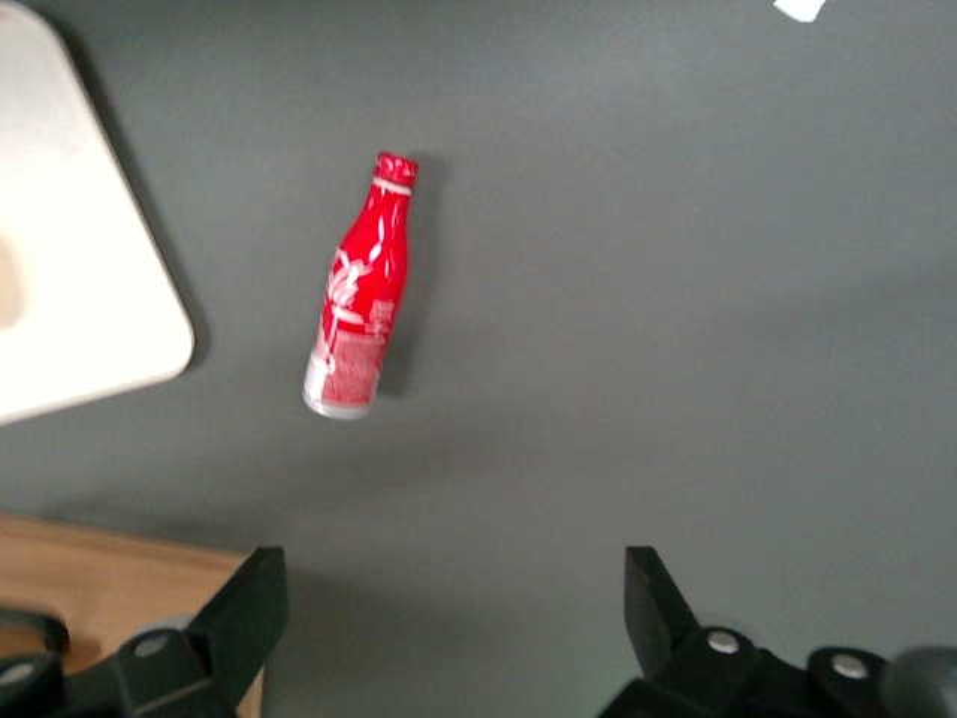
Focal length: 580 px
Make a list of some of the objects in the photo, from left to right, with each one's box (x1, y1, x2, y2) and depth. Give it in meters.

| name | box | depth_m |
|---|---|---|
| white tray | [0, 0, 193, 425] | 0.443 |
| red bottle | [304, 153, 417, 419] | 0.380 |

